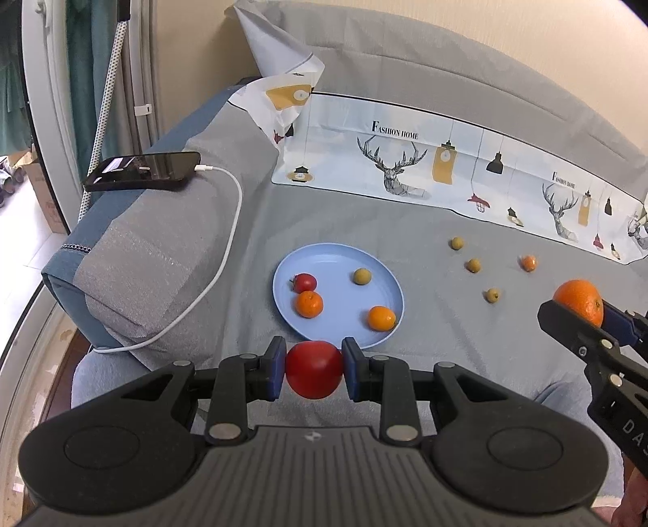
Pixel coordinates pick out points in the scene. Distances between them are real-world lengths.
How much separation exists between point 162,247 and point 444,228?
575mm

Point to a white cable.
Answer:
(233,230)

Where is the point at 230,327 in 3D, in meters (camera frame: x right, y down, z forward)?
(-0.118, 0.077, 0.395)

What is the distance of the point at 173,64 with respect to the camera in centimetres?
75.3

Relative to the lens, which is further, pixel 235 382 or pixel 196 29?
pixel 196 29

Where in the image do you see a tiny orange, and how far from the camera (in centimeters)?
(528,262), 58.1 centimeters

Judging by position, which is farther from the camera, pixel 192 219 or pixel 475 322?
pixel 475 322

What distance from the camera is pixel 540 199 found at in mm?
750

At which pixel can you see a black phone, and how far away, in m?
[142, 172], 0.318 m

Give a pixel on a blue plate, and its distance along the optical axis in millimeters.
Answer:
[324,260], 498 millimeters

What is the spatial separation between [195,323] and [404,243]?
431 millimetres

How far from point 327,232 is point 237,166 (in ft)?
0.713

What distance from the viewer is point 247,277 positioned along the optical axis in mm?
461

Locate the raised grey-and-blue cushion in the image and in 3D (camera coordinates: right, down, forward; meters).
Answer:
[134,260], at (-0.171, -0.010, 0.245)

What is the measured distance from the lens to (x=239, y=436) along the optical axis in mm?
59

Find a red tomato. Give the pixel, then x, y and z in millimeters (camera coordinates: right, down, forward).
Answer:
[314,370], at (-1, 43, 127)

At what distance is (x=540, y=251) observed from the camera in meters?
0.646

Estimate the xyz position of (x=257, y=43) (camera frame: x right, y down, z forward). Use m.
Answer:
(-0.143, -0.551, 0.567)

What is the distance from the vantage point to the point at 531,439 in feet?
0.156

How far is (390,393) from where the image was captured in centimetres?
7.9

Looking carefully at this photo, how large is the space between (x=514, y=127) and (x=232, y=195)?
0.788m

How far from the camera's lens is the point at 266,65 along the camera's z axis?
1.935 feet

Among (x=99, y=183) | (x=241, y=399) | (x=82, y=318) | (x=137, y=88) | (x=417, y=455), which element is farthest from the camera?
(x=137, y=88)
